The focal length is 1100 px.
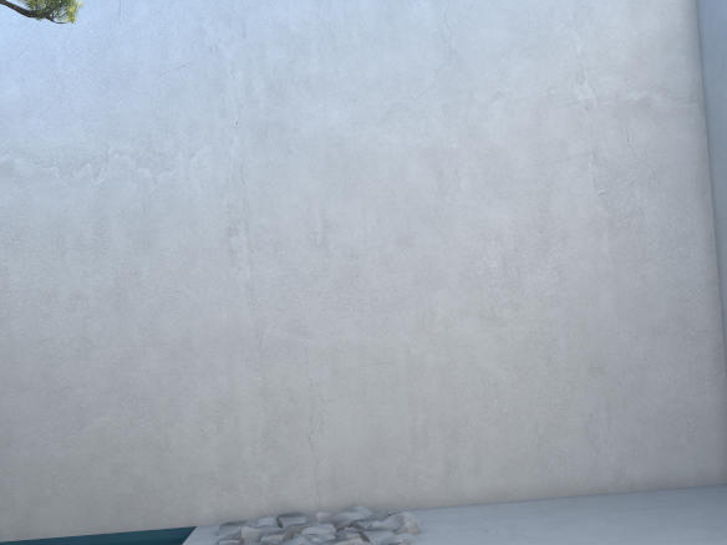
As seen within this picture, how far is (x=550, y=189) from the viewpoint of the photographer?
557 centimetres

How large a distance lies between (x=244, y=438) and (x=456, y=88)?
2.05m

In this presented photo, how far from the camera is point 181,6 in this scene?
562 cm

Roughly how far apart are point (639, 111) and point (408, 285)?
55.9 inches

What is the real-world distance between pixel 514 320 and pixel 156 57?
88.2 inches

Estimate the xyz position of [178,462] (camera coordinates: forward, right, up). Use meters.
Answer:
(5.52, -0.94, -0.97)

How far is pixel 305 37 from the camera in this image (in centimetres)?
561

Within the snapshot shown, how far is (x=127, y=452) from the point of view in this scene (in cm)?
553

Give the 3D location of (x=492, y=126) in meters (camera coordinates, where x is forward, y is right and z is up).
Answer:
(5.58, 0.64, 0.72)

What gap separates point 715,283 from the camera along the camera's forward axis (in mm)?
5544

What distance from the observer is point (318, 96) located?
5.59 metres

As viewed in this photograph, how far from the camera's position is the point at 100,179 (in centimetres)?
558

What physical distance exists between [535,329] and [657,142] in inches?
43.1

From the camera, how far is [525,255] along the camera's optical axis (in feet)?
18.2

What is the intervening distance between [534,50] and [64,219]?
2511mm

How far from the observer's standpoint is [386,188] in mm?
5573

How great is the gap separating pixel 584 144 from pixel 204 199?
1913 mm

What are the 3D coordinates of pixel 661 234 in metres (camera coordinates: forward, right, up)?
(5.56, 1.47, 0.18)
